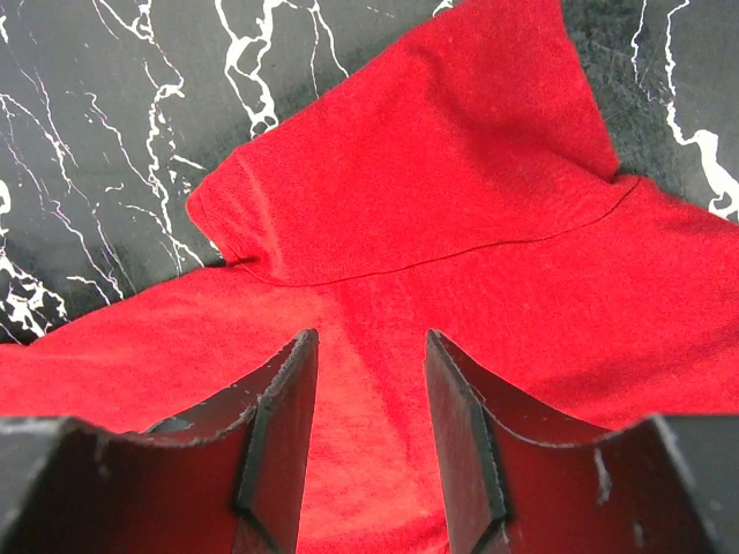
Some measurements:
The axial distance from the jaws to the red cloth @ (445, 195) is 3.4 inches.
Lining my fingers up with the red cloth takes a sideways move of 1.4 inches to the right.
